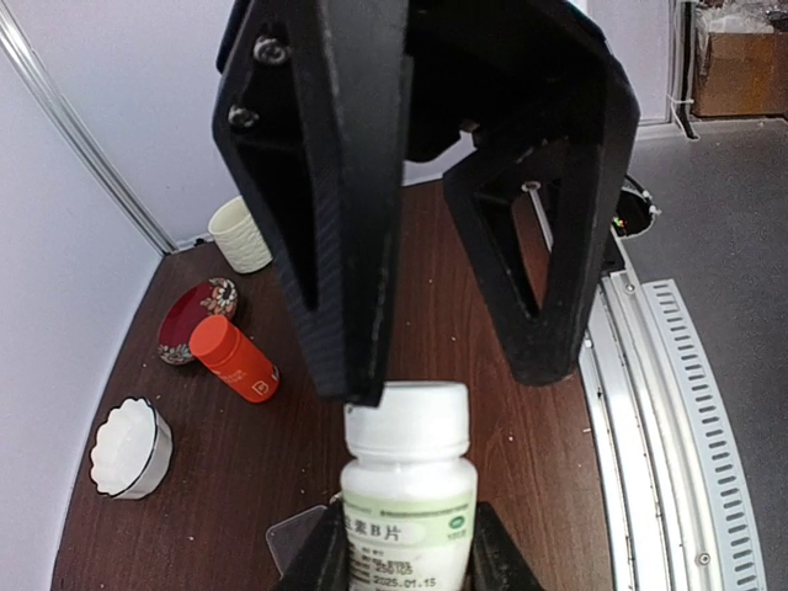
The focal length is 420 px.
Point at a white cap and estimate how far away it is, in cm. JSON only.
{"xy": [420, 419], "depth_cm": 7.3}
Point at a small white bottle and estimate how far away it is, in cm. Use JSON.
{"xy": [409, 486], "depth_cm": 7.0}
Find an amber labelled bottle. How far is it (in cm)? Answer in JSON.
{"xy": [219, 345], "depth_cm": 37.6}
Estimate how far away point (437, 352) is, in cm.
42.5
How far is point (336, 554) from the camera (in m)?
0.072
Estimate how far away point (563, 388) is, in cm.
35.9
